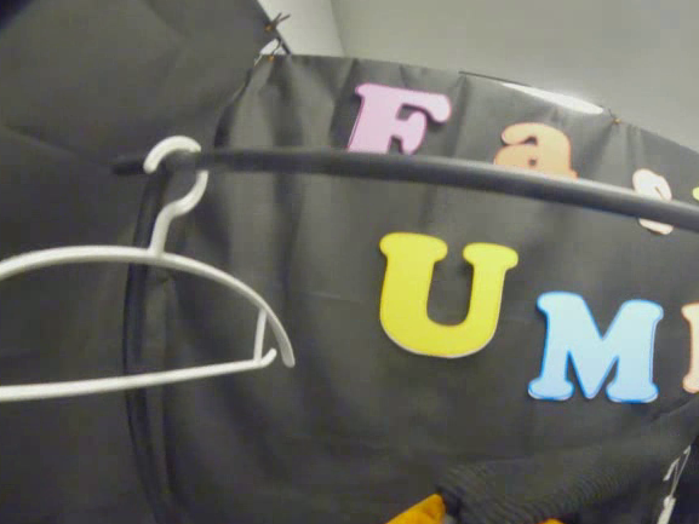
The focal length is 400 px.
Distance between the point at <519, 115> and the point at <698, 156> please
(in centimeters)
69.6 cm.
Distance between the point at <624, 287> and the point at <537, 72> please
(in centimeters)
210.5 cm.
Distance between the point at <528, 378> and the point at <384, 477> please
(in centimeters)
43.6 cm.
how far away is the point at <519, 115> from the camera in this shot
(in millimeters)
953 mm.
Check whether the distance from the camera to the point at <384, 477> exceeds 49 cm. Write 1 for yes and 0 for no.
1
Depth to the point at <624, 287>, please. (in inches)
32.5 in.
